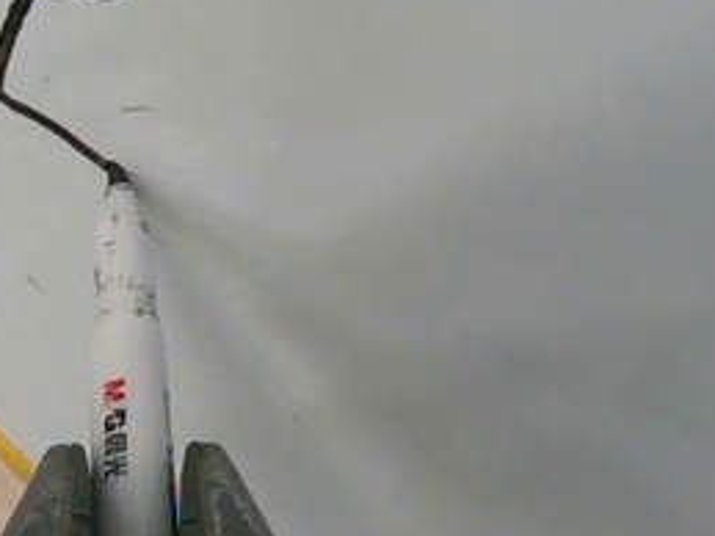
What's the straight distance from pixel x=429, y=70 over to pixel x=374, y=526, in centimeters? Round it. 8 centimeters.
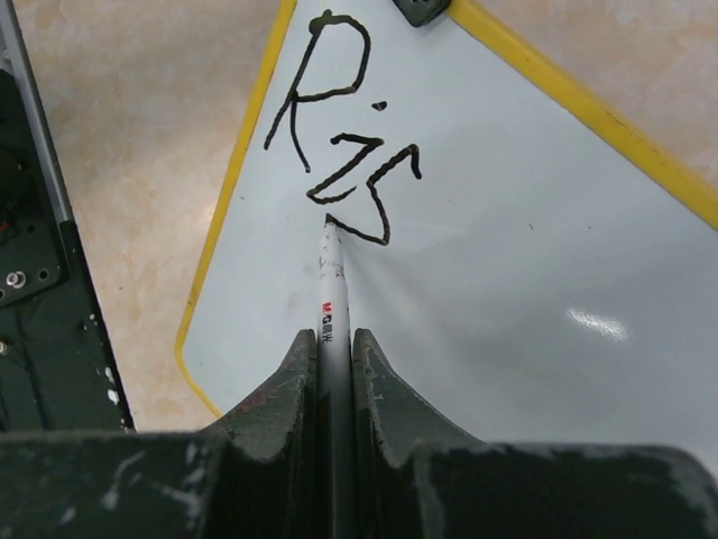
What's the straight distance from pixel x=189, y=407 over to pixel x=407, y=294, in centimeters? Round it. 24 centimeters.
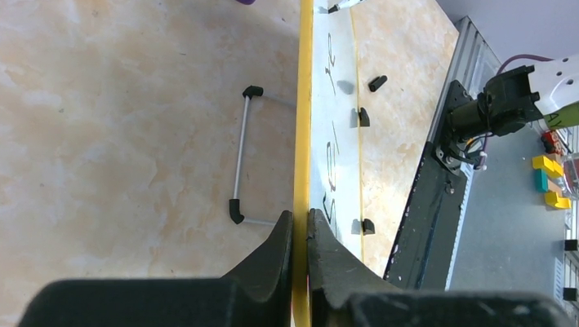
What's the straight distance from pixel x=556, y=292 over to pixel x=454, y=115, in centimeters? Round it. 48 centimeters.
